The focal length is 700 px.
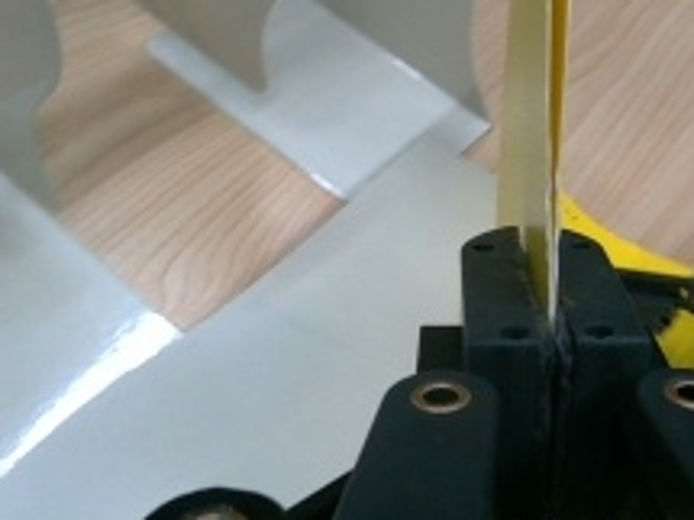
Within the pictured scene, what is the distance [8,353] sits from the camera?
0.791 ft

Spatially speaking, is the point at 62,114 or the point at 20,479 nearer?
the point at 20,479

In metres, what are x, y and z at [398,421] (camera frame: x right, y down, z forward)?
(0.005, 0.017, 0.072)

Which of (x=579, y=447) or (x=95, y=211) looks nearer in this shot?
(x=579, y=447)

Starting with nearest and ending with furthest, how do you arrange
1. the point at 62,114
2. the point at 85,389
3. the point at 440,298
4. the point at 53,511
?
the point at 53,511 < the point at 85,389 < the point at 440,298 < the point at 62,114

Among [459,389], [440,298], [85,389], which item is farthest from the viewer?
[440,298]

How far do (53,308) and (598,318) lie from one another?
210 millimetres

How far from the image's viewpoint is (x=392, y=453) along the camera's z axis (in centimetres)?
6.7

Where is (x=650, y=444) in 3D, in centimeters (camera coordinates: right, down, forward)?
(3.1, 1.9, 6.7)

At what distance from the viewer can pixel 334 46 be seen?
0.345 meters

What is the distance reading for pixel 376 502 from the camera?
6.1cm

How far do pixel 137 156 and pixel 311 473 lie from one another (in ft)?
0.473

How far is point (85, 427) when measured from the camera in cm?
23.0

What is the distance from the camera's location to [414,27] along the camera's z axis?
0.327 meters

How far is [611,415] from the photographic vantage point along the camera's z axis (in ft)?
0.260

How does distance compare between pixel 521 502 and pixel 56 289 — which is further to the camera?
pixel 56 289

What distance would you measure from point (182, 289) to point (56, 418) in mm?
58

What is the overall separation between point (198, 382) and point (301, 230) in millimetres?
73

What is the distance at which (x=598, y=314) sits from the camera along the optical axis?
85 millimetres

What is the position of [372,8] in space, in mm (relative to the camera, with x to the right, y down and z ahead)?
(14, -118, 339)

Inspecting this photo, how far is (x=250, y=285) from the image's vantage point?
0.871 feet

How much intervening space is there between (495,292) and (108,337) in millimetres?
182
